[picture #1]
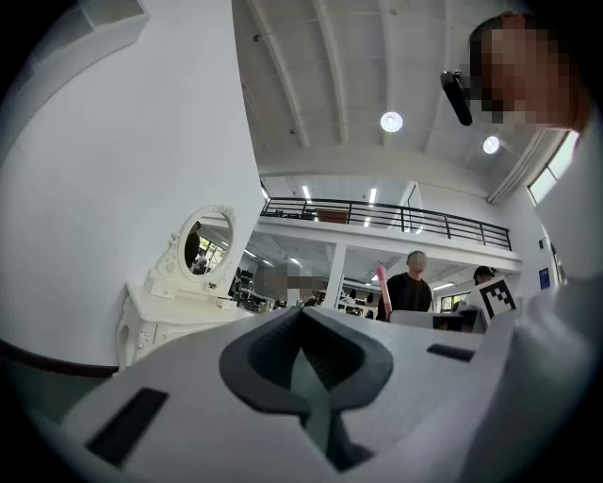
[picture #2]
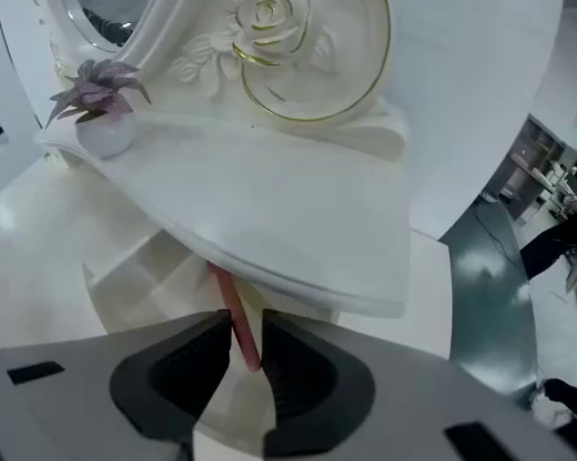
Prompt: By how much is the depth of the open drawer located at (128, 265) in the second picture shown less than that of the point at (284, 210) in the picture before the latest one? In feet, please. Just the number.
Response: 14

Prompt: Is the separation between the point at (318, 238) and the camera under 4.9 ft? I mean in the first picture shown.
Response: No.

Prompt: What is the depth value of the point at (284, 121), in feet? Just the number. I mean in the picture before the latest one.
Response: 13

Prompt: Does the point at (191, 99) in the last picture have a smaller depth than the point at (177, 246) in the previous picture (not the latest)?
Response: Yes.

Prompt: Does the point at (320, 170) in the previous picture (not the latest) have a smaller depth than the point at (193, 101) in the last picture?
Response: No.

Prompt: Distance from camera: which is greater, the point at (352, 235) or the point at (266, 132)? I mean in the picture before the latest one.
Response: point at (266, 132)

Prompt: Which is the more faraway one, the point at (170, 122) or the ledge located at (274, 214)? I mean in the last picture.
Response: point at (170, 122)

